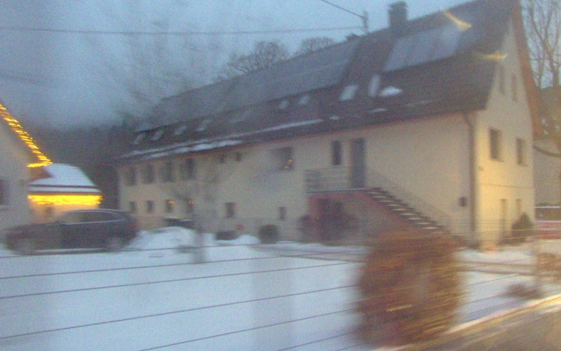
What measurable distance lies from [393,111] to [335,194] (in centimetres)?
398

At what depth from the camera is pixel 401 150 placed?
60.8 ft

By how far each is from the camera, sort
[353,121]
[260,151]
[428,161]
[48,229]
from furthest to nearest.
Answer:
[260,151]
[353,121]
[428,161]
[48,229]

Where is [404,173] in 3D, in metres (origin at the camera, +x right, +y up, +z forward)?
(4.95, 0.07, 18.39)

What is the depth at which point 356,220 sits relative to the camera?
19800 millimetres

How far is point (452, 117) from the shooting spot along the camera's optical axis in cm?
1715

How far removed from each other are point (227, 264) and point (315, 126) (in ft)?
38.5

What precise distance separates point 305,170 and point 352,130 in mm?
3035

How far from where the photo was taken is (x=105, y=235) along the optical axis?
56.6 feet

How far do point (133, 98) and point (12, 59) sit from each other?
7.94 meters

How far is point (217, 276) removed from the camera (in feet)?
27.8

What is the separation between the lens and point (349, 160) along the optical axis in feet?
66.3

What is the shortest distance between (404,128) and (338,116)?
313 cm

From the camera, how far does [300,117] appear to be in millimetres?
22259

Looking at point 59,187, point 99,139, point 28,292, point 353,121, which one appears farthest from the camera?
point 59,187

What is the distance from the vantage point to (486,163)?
1682cm

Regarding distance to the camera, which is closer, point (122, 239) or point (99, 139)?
point (99, 139)

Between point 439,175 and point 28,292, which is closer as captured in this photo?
point 28,292

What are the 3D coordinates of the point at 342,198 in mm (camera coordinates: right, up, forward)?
(2759, -965, 20339)

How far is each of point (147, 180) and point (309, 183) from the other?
1452 cm

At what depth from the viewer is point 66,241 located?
16.6 meters

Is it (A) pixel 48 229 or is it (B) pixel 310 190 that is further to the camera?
(B) pixel 310 190

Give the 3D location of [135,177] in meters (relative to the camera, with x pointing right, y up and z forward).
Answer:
(-9.95, -0.14, 31.93)
